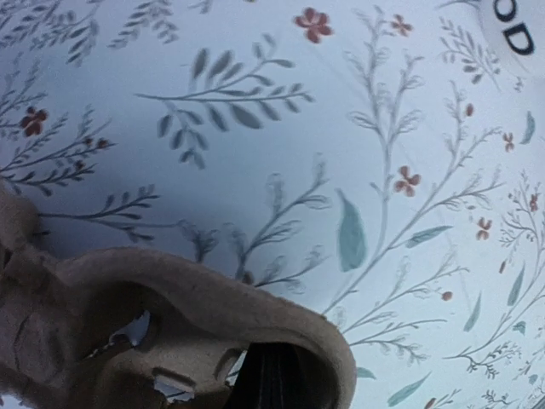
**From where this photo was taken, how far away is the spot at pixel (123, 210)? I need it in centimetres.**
10.3 cm

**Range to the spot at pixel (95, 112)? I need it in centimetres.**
9.8 cm

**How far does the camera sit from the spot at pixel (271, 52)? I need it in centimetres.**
10.6 cm

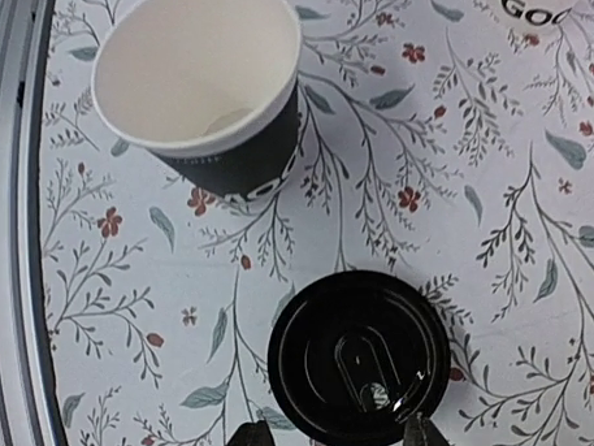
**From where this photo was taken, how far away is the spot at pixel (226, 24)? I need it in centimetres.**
19.2 cm

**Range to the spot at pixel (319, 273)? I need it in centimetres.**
24.3 cm

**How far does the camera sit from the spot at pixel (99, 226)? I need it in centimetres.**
26.6 cm

